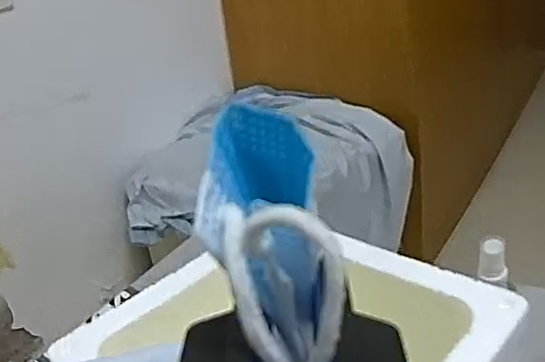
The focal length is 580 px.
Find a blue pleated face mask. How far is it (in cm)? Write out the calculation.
Pixel: (280, 329)
Edge pixels: (232, 285), (339, 254)
Size in pixels = sqrt((339 - 232)**2 + (285 - 254)**2) = 111 px
True size ~ 1.6 cm
Depth = focal length * true size / size in pixels = 580 * 1.6 / 111 = 8.4 cm
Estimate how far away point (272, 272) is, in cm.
8.8
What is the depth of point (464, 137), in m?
1.875
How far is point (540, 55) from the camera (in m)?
3.080
